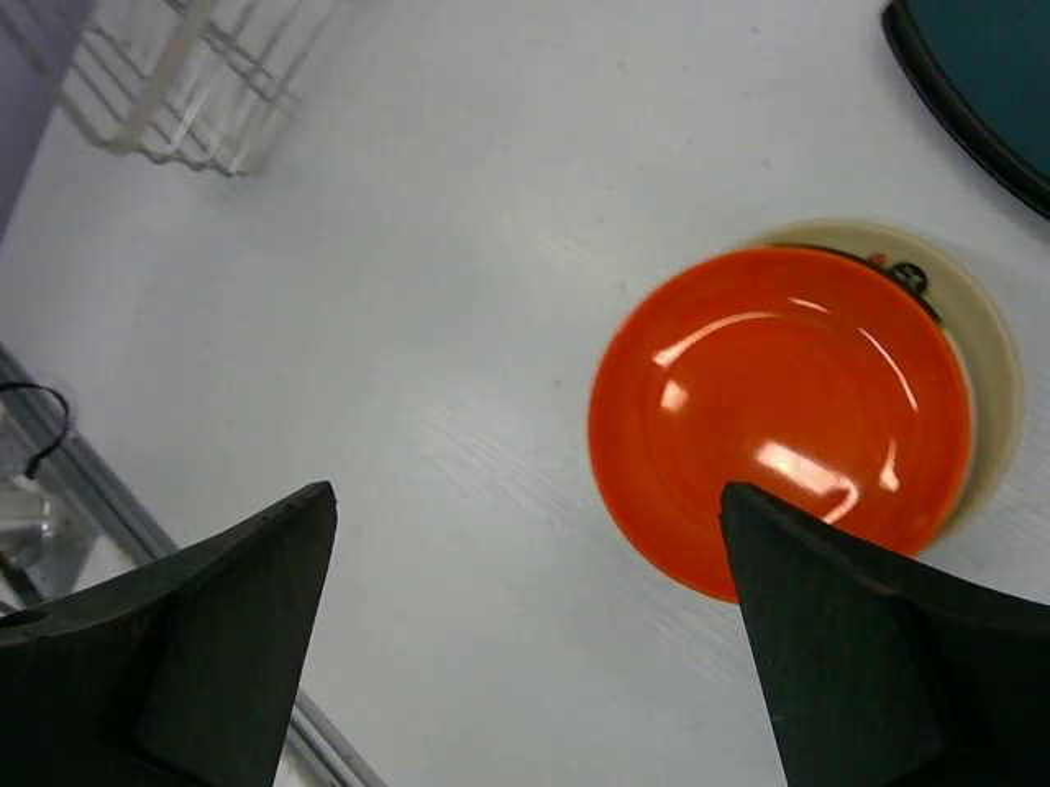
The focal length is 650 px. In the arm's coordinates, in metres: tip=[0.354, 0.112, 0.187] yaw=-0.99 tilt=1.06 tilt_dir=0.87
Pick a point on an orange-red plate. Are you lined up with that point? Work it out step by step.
Orange-red plate: at (771, 410)
Where the gripper would land if lowered straight down: (687, 496)
Error right in the image ≈ 0.037 m
Error up in the image ≈ 0.037 m
Image right, in the arm's axes = (cos(yaw), sin(yaw)) = (cos(-0.99), sin(-0.99)) = (0.549, -0.836)
Image up, in the arm's axes = (-sin(yaw), cos(yaw)) = (0.836, 0.549)
Move = error right * image right + error up * image up = 0.037 * (0.549, -0.836) + 0.037 * (0.836, 0.549) = (0.051, -0.011) m
Target = tip + move = (0.354, 0.112) + (0.051, -0.011) = (0.405, 0.101) m
Length of the move = sqrt(0.051^2 + (-0.011)^2) = 0.052 m
Lined up (within 0.02 m)? 0.052 >= 0.02, so no
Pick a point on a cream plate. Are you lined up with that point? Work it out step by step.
Cream plate: at (985, 353)
Where the gripper would land if lowered straight down: (687, 496)
Error right in the image ≈ 0.116 m
Error up in the image ≈ 0.052 m
Image right, in the arm's axes = (cos(yaw), sin(yaw)) = (cos(-0.99), sin(-0.99)) = (0.549, -0.836)
Image up, in the arm's axes = (-sin(yaw), cos(yaw)) = (0.836, 0.549)
Move = error right * image right + error up * image up = 0.116 * (0.549, -0.836) + 0.052 * (0.836, 0.549) = (0.107, -0.068) m
Target = tip + move = (0.354, 0.112) + (0.107, -0.068) = (0.461, 0.044) m
Length of the move = sqrt(0.107^2 + (-0.068)^2) = 0.127 m
Lined up (within 0.02 m)? 0.127 >= 0.02, so no
